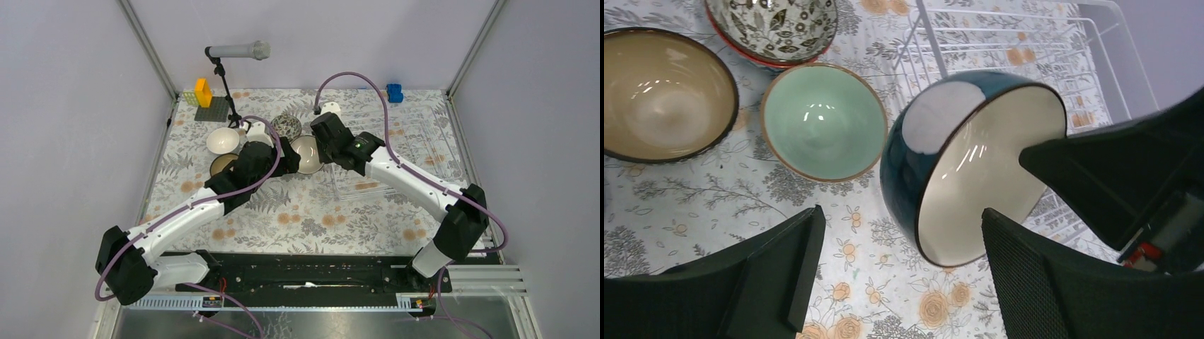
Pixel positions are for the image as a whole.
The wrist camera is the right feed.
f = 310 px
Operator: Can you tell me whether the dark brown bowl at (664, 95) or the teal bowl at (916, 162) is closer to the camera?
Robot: teal bowl
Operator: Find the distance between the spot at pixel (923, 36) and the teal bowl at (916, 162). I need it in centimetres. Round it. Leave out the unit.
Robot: 37
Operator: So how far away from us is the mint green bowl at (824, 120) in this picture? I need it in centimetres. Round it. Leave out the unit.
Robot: 35
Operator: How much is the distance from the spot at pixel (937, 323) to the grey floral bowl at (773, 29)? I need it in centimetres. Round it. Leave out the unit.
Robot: 38
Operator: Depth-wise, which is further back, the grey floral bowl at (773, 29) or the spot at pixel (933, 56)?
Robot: spot at pixel (933, 56)
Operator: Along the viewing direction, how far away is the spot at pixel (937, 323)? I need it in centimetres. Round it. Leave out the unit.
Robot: 36
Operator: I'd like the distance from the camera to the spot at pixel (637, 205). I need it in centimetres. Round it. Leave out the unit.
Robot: 26
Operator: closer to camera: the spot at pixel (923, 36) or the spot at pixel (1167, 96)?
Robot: spot at pixel (923, 36)
